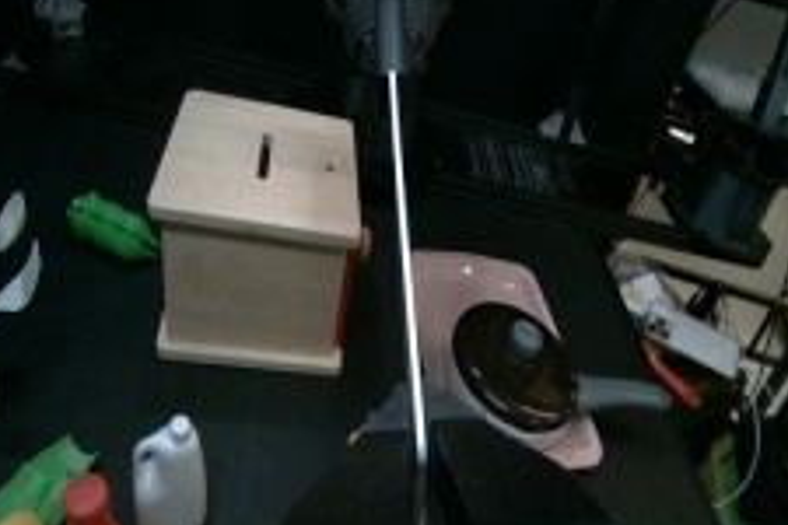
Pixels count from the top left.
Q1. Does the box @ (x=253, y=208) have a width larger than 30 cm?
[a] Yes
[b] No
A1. b

